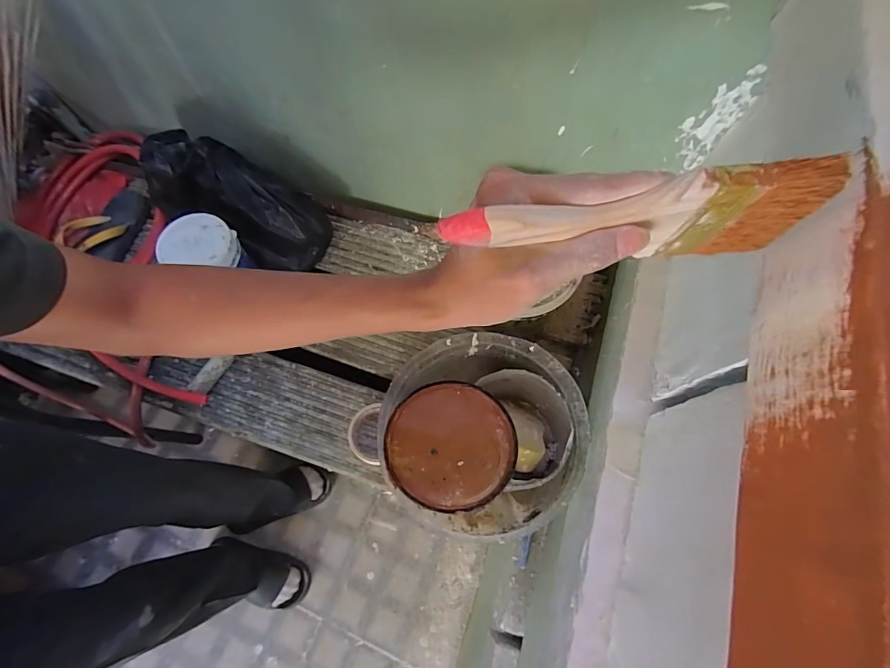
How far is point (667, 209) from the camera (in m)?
0.213
